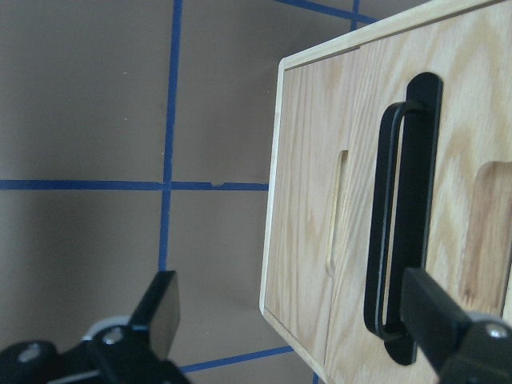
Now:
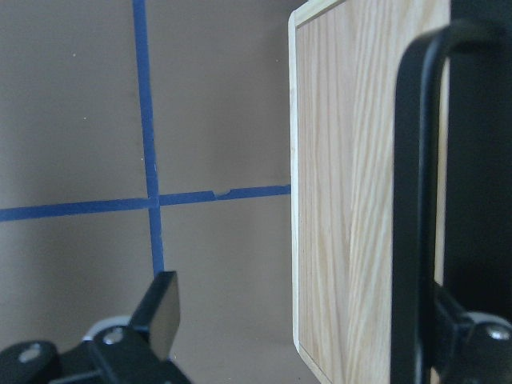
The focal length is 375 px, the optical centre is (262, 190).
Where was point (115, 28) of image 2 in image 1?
[155, 56]
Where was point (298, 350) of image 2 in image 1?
[262, 312]
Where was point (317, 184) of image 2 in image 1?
[289, 183]
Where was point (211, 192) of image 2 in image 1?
[210, 183]
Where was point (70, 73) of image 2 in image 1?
[119, 84]
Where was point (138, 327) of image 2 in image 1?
on the gripper
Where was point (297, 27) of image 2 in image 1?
[285, 70]
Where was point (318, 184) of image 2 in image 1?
[290, 183]
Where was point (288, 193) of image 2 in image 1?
[266, 189]
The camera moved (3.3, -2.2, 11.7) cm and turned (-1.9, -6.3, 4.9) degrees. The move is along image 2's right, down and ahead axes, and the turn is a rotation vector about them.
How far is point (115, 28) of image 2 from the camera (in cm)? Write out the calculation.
Match in image 1: (155, 56)
Lens distortion: small
With the camera's turn undone = (155, 56) rotated by (1.9, 6.3, -4.9) degrees = (186, 53)
Shift in x = 186 − 115 = 71 px
Pixels from centre = 186 − 262 = -76 px
Depth = (focal length × move right − pixels from centre × move ahead) / shift = (375 × 3.3 − (-76) × 11.7) / 71 = (1237.5 − (-889.2)) / 71 = 2126.7 / 71 = 30.0 cm
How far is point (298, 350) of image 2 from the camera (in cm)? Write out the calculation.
Match in image 1: (262, 312)
Lens distortion: small
With the camera's turn undone = (262, 312) rotated by (1.9, 6.3, -4.9) degrees = (313, 297)
Shift in y = 297 − 350 = -53 px
Pixels from centre = 297 − 190 = 107 px
Depth = (focal length × move down − pixels from centre × move ahead) / shift = (375 × (-2.2) − 107 × 11.7) / (-53) = (-825 − 1251.9) / (-53) = -2076.9 / (-53) = 39.2 cm
